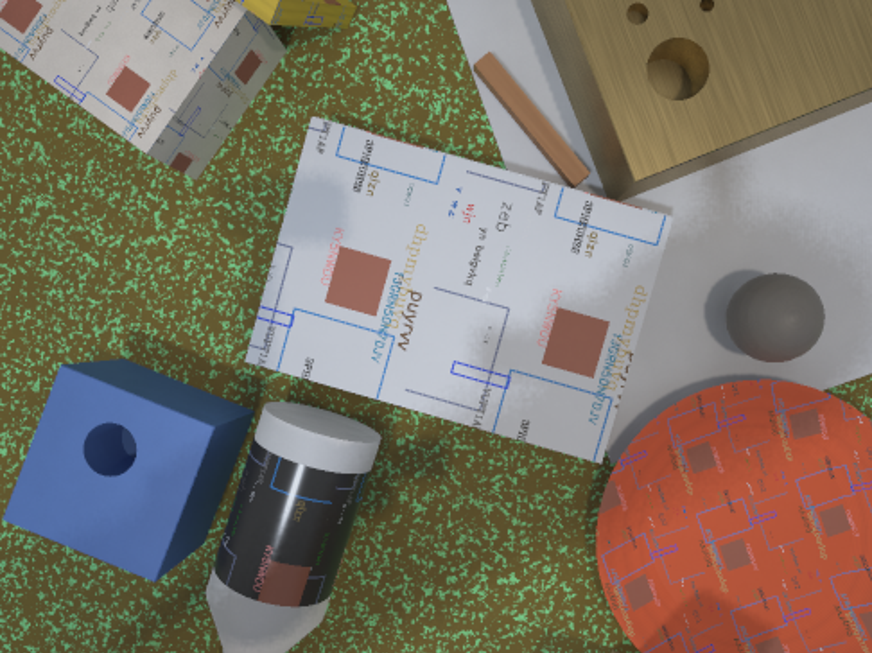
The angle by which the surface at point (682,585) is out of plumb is 90°.
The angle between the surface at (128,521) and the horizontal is 0°.
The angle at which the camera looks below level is 86°.
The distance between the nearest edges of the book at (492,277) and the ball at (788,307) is 39 millimetres.
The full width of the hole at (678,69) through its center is 27 millimetres.
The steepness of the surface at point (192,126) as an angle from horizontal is 90°.
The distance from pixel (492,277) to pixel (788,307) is 134 millimetres.
